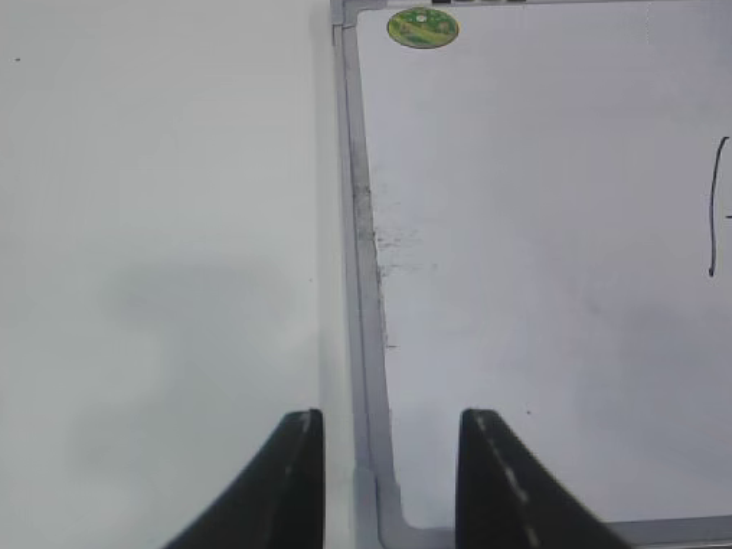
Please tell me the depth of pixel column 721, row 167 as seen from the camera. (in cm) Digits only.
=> 44.4
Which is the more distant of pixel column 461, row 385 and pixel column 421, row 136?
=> pixel column 421, row 136
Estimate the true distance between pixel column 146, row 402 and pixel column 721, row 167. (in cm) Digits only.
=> 36.7
